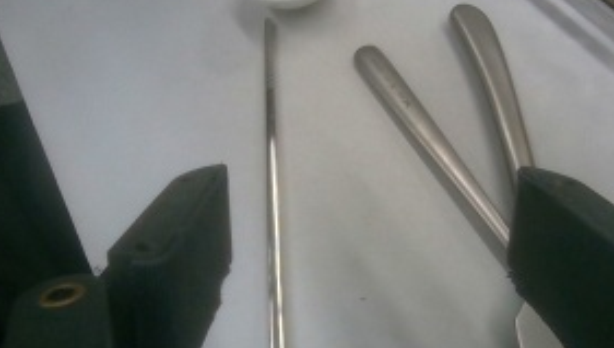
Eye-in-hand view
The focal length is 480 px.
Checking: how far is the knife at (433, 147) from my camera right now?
Around 185 mm.
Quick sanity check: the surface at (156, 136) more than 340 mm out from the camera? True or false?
False.
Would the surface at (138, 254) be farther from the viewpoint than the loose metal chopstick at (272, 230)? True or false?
False.
